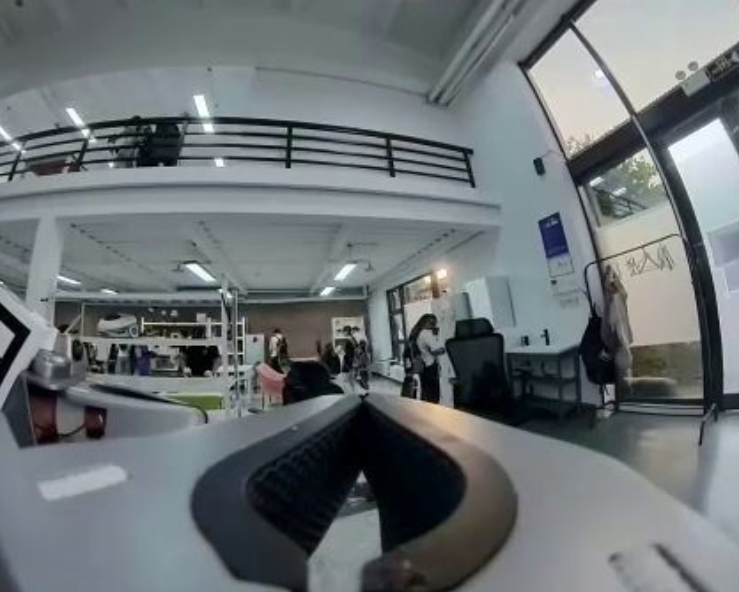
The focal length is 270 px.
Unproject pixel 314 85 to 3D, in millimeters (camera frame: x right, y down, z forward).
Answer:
(-751, -2833, 2924)

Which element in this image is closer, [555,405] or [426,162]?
[555,405]

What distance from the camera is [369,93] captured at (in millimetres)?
3153

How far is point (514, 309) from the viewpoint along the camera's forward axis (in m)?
3.003

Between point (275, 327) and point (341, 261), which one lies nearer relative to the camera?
point (341, 261)

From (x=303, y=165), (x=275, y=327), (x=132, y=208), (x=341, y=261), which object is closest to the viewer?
(x=132, y=208)

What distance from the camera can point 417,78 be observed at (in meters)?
3.210

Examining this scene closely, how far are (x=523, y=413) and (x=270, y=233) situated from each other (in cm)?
337.1

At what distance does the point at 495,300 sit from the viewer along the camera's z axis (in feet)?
9.954

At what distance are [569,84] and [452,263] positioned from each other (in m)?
2.927

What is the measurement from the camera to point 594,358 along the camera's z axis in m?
1.918

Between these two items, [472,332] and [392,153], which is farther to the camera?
[392,153]

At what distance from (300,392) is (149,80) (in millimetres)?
5067

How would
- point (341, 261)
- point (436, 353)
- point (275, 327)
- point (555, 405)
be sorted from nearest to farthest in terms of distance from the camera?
point (555, 405) < point (436, 353) < point (341, 261) < point (275, 327)

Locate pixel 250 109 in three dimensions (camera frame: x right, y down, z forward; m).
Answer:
(-1.495, -2.299, 2.667)

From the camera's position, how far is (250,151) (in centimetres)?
250.8

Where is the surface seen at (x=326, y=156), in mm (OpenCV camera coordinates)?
(-488, -1582, 2764)

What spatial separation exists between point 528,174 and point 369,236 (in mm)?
2294

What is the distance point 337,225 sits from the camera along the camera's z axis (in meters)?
3.304

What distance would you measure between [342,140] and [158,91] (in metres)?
3.527

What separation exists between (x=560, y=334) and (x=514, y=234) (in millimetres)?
1245

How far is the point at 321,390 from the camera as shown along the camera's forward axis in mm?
1496

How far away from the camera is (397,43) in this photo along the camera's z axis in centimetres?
310.5
